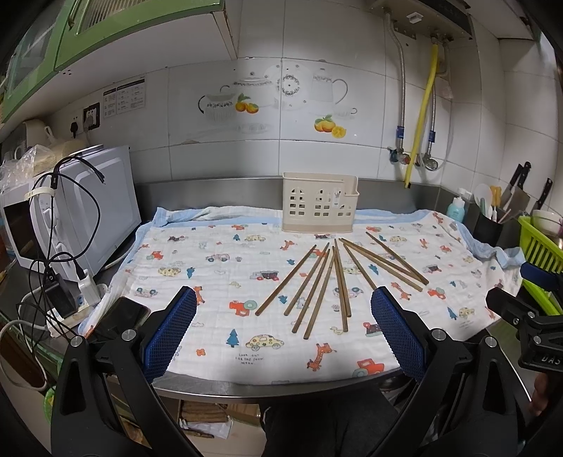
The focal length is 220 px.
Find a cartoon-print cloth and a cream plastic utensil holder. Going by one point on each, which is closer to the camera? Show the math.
Cartoon-print cloth: at (218, 277), depth ≈ 39.1 cm
Cream plastic utensil holder: at (320, 203), depth ≈ 52.3 cm
Depths: 39.1 < 52.3
Closer: cartoon-print cloth
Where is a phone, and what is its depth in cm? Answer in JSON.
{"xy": [121, 316], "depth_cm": 26.2}
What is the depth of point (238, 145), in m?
0.579
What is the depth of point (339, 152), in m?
0.621
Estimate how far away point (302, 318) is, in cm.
31.5
